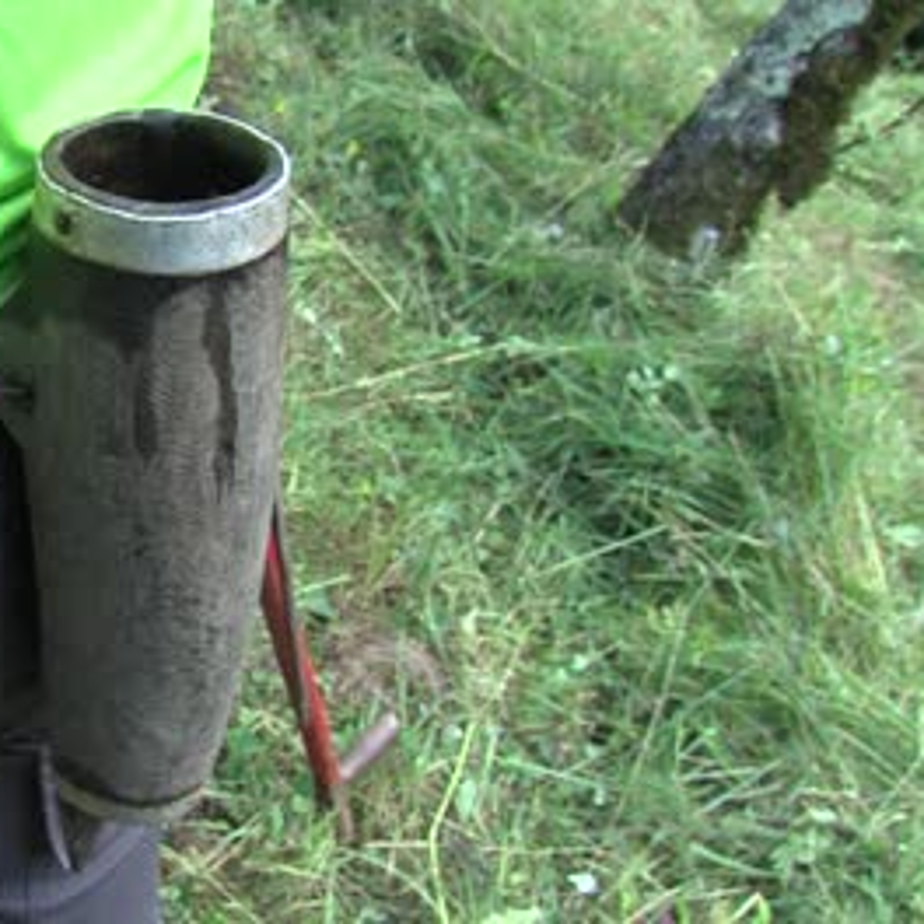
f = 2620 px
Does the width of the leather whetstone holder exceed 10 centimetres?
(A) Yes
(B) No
B
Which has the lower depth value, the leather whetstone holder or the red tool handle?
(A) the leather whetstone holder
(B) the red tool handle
A
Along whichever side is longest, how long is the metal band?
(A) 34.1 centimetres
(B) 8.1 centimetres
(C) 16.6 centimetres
B
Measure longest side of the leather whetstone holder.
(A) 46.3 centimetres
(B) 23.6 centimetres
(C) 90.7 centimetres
B
